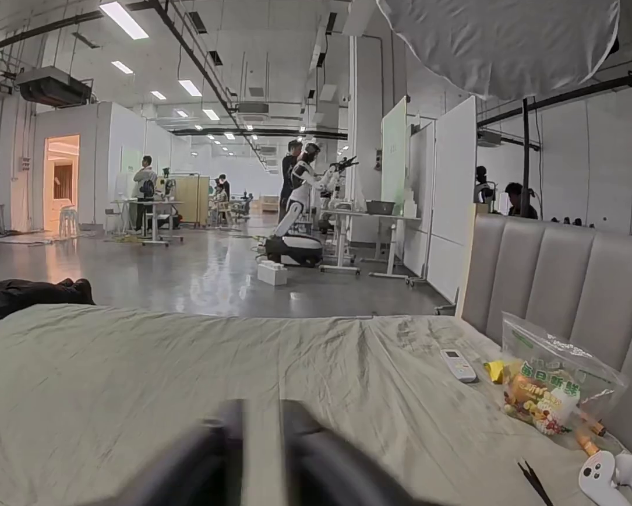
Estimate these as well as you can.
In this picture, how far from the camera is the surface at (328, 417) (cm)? approx. 52.3 cm
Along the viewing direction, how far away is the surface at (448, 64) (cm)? approx. 102.3 cm
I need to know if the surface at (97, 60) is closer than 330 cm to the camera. no
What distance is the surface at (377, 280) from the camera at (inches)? approx. 146.5 in
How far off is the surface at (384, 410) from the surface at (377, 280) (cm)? approx. 322.0 cm
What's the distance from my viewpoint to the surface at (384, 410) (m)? approx. 0.550 m
